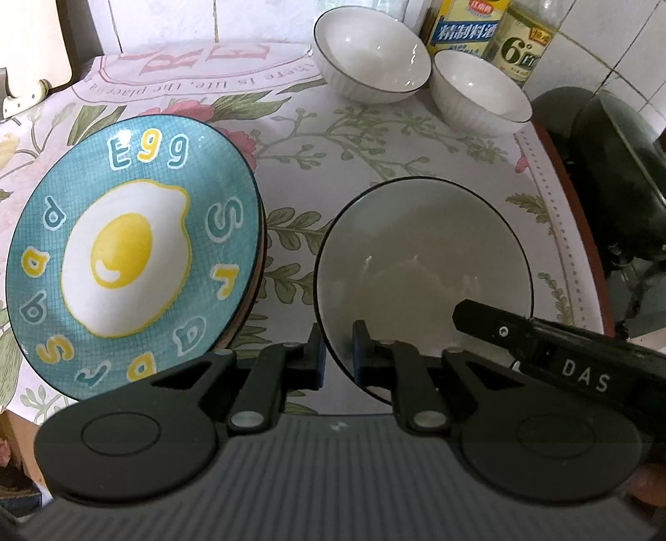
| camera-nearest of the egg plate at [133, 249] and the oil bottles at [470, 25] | the egg plate |
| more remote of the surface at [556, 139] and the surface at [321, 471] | the surface at [556, 139] |
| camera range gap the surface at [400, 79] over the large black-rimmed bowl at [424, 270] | 3.3 inches |
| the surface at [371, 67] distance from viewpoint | 10.8 inches |
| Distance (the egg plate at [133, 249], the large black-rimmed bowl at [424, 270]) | 7.3 inches |
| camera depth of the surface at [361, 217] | 6.2 inches |
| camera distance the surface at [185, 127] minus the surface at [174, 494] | 6.2 inches |
